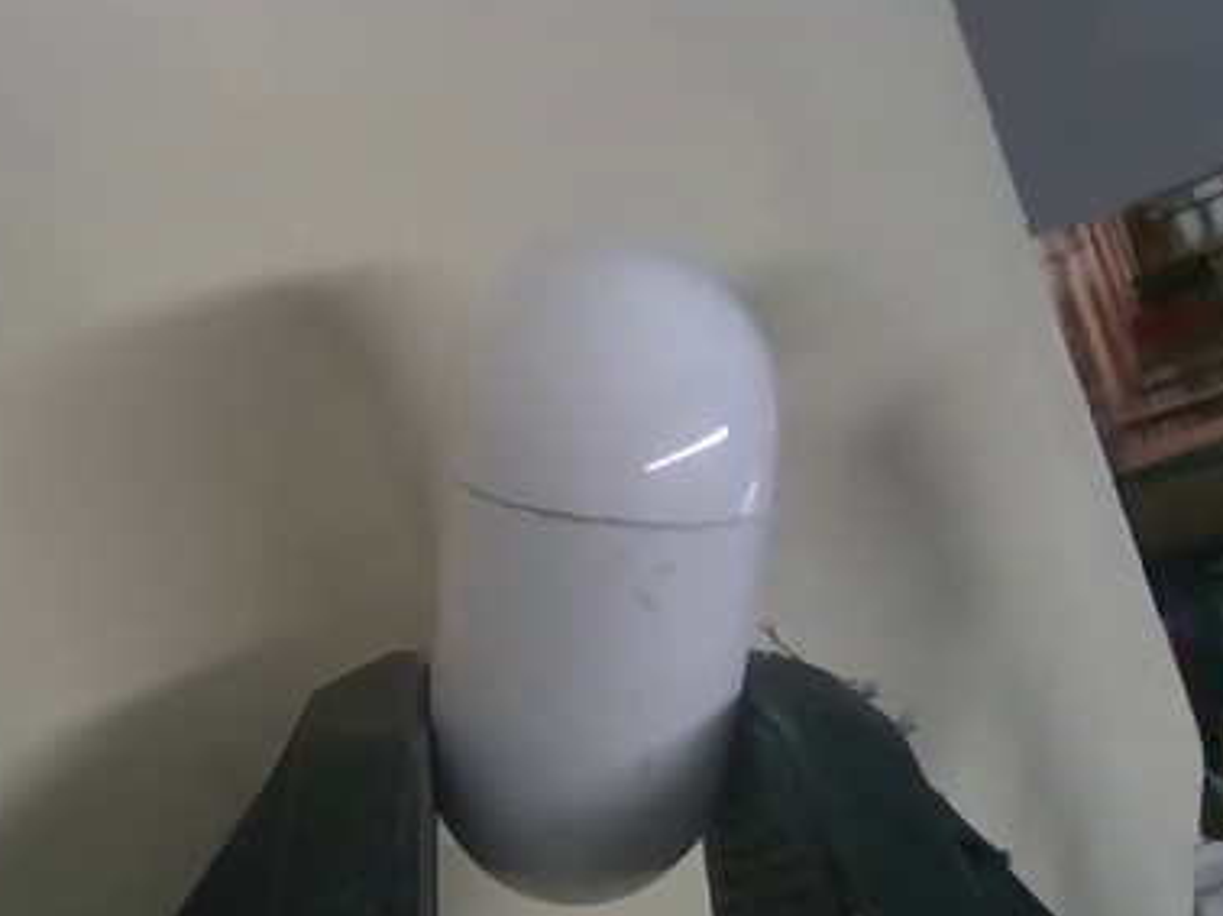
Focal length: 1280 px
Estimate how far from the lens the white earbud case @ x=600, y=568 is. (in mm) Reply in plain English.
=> In this image, the depth of the white earbud case @ x=600, y=568 is roughly 76 millimetres.
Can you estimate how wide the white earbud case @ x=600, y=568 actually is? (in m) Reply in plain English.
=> The breadth of the white earbud case @ x=600, y=568 is about 0.021 metres.
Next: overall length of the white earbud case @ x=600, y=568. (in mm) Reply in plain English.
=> Along its longest axis, the white earbud case @ x=600, y=568 measures 43 millimetres.
